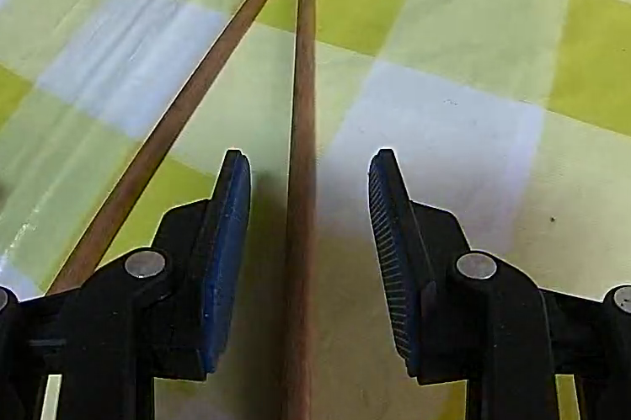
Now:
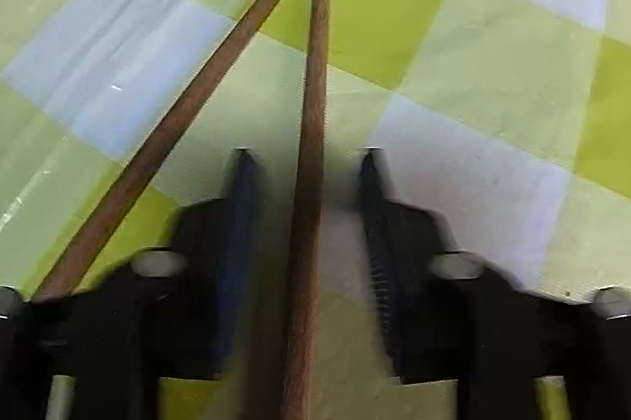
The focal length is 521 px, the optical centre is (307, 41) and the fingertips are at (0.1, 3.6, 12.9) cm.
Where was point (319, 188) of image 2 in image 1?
[313, 151]
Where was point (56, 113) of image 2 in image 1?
[85, 106]
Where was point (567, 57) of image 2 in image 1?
[536, 10]
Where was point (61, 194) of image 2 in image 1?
[92, 170]
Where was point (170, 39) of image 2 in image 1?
[178, 36]
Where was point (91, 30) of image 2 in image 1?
[111, 38]
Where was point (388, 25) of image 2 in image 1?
[368, 1]
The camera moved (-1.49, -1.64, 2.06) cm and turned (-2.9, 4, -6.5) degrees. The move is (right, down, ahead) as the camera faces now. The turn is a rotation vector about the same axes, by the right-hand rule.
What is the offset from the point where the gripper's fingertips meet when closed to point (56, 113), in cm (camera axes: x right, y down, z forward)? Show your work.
Match in image 1: (85, 106)
Lens distortion: noticeable, but triangulation still works here
Without the rotation = (85, 106) rotated by (2.9, -4, 6.5) degrees = (37, 53)
Shift in y = 53 - 113 = -60 px
Pixels from centre = 53 - 41 = 12 px
Depth = (focal length * move down - pixels from centre * move ahead) / shift = (521 * (-1.64) - 12 * 2.06) / (-60) = (-854.44 - 24.72) / (-60) = -879.16 / (-60) = 14.7 cm
Right of the camera ~ -7.8 cm
Down from the camera ~ 2.2 cm
From the fingertips = (right, down, depth) - fingertips = (-7.8, 2.2, 14.7) - (0.1, 3.6, 12.9) = (-7.9, -1.4, 1.8) cm
Between the fingers? no
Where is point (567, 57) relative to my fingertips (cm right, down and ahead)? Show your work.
Match in image 1: (536, 10)
Lens distortion: too large to triangulate
Depth ~ 15.4 cm
Right of the camera ~ 8.4 cm
Down from the camera ~ 0.5 cm
From the fingertips = (right, down, depth) - fingertips = (8.4, 0.5, 15.4) - (0.1, 3.6, 12.9) = (8.3, -3.1, 2.5) cm
Between the fingers? no
